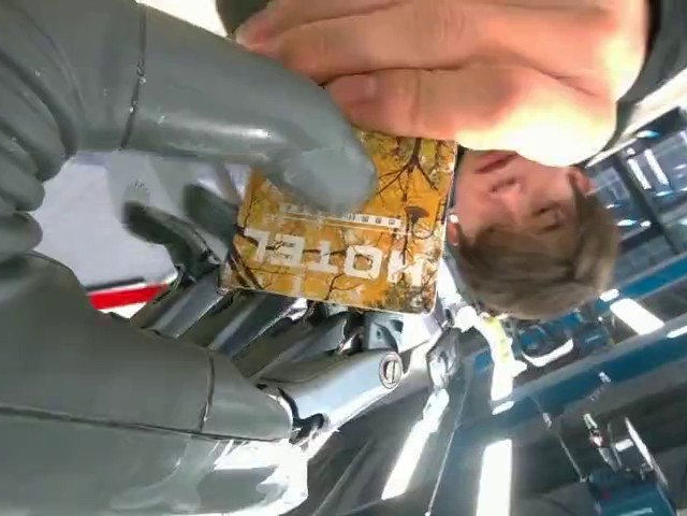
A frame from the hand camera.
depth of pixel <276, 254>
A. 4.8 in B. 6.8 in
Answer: A
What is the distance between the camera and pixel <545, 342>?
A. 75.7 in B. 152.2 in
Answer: A
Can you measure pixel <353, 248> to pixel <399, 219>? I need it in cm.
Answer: 1.4 cm
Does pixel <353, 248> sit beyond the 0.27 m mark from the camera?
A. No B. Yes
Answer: A
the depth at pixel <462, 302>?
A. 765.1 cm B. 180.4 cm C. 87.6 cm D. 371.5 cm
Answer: B
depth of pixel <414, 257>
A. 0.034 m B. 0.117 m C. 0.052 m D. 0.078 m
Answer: B
